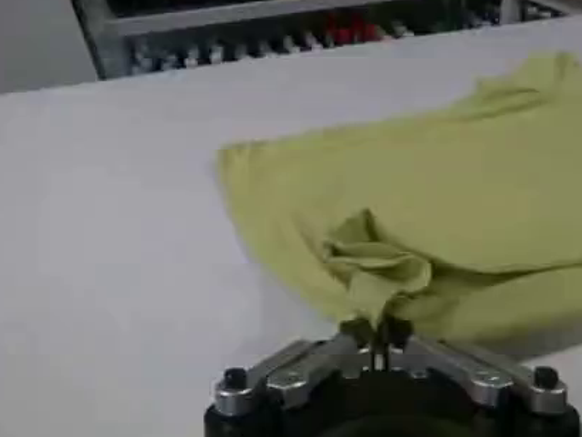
the depth at the surface at (x=394, y=117) (cm)? 46.6 cm.
Depth reading at the surface at (x=292, y=160) (cm)? 41.9 cm.
Can you tell how far the surface at (x=251, y=39) is from the camera (cm)? 152.7 cm.
The surface at (x=434, y=170) is further than the surface at (x=191, y=376) by how much (cm)? 12.0 cm.
depth from camera for the surface at (x=520, y=174)
I need it in cm. 35.6 cm.
What distance separates the surface at (x=39, y=201) from the camera (cm)? 42.9 cm.
distance from the surface at (x=520, y=174) to the surface at (x=394, y=117) (cm)? 15.0 cm.
